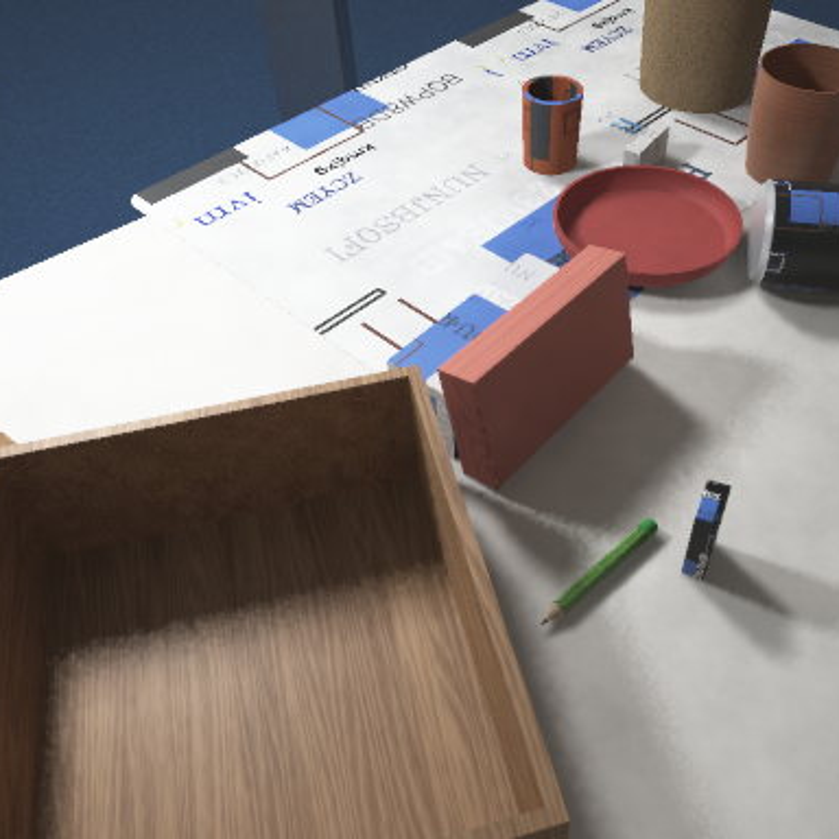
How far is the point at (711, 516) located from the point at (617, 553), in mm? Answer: 61
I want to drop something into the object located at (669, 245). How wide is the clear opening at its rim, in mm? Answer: 136
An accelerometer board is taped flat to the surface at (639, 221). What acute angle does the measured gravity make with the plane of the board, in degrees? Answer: 90
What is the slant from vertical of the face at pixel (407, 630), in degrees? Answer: 90
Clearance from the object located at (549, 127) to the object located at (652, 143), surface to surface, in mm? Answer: 41
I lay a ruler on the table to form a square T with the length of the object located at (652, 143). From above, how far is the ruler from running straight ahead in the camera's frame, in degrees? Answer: 52
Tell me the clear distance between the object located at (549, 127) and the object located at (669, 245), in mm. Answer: 38
